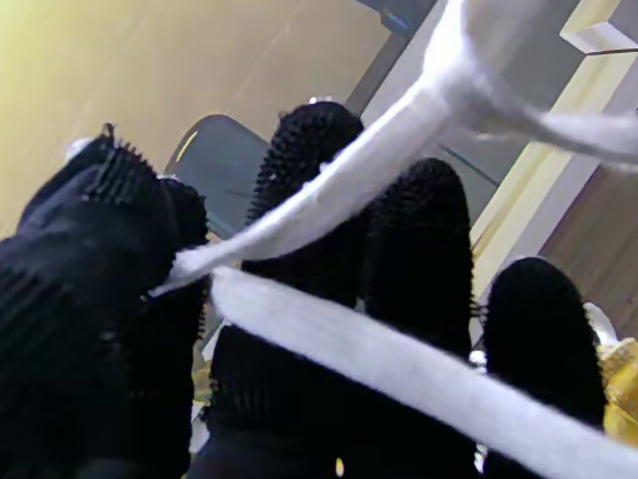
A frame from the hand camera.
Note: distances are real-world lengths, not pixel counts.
Input: Next, the distance between the spot at (167, 31) and the spot at (118, 95). Answer in a sentence.
Output: Taking depth into account, the spot at (167, 31) and the spot at (118, 95) are 64 millimetres apart.
Input: Who's closer to the camera, the spot at (252, 137) or the spot at (367, 176)? Answer in a sentence.
Output: For the spot at (252, 137) versus the spot at (367, 176), closer to the camera is the spot at (367, 176).
Input: Length of the straight line joining the spot at (179, 146) and the spot at (217, 128)? Answer in a sentence.
Output: The distance from the spot at (179, 146) to the spot at (217, 128) is 33 millimetres.
Input: How far back from the lens is the spot at (217, 128)? Answer in a sentence.
Output: The distance from the camera to the spot at (217, 128) is 485 millimetres.
Input: If you stretched a string from the spot at (367, 176) straight to the spot at (83, 62), how long would it be? Answer in a sentence.
Output: As the crow flies, the spot at (367, 176) to the spot at (83, 62) is 433 millimetres.
Input: What distance separates the spot at (118, 95) from the camera? Answer in a sentence.
Output: Measured from the camera, the spot at (118, 95) is 469 millimetres away.
